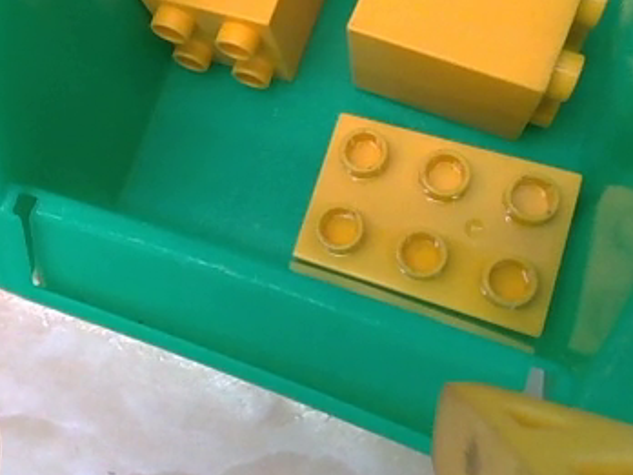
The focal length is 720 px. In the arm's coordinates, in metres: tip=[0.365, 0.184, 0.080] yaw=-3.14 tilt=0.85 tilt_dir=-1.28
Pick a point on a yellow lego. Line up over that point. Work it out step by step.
Yellow lego: at (452, 224)
Going straight down, the gripper lands at: (312, 416)
Error right in the image ≈ 0.033 m
Error up in the image ≈ 0.034 m
Image right, in the arm's axes = (cos(yaw), sin(yaw)) = (cos(-3.14), sin(-3.14)) = (-1.000, -0.002)
Image up, in the arm's axes = (-sin(yaw), cos(yaw)) = (0.002, -1.000)
Move = error right · image right + error up · image up = 0.033 · (-1.000, -0.002) + 0.034 · (0.002, -1.000) = (-0.033, -0.034) m
Target = tip + move = (0.365, 0.184) + (-0.033, -0.034) = (0.332, 0.150) m
Distance to move = √((-0.033)² + (-0.034)²) = 0.047 m
Lined up to begin with (within 0.02 m)? 0.047 ≥ 0.02, so no
